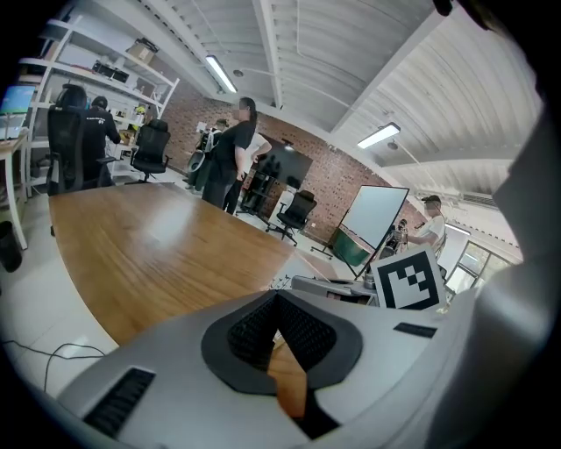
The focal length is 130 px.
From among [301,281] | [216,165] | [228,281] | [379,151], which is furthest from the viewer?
[379,151]

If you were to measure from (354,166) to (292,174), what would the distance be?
1.92 meters

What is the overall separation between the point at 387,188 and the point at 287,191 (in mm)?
1999

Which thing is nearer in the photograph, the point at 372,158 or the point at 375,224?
the point at 375,224

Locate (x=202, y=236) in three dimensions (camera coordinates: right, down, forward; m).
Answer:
(-0.246, 0.048, 0.396)

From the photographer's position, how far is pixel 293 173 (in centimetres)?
264.6

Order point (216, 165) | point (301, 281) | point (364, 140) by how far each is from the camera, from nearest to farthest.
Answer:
point (301, 281) → point (216, 165) → point (364, 140)

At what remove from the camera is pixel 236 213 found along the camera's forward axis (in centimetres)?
260.9

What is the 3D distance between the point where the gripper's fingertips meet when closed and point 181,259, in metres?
0.30

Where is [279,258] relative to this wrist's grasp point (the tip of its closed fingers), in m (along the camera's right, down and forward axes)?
(-0.002, 0.091, 0.399)

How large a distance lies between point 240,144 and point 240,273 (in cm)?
110.9

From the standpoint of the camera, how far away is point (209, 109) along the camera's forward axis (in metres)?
2.90

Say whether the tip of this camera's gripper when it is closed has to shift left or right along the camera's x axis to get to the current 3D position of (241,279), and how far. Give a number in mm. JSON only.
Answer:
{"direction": "left", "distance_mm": 102}

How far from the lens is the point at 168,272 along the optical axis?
0.740 feet

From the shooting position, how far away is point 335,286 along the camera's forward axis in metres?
0.14

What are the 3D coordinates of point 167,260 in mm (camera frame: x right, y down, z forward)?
(-255, 89, 249)

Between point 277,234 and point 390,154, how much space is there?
11.386ft

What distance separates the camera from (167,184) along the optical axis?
0.59 metres

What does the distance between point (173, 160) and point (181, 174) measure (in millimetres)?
653

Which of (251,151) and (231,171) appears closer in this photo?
(231,171)

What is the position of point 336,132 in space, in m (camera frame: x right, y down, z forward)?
(1.536, -2.336, 2.933)

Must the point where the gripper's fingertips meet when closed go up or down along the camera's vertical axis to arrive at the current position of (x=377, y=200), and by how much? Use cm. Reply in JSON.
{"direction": "up", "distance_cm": 39.8}

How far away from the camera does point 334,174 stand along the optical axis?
127.20 inches

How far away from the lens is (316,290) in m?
0.16

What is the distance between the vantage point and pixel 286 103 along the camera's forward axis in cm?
280.3

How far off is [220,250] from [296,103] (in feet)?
12.40

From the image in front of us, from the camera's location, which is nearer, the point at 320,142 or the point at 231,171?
the point at 231,171
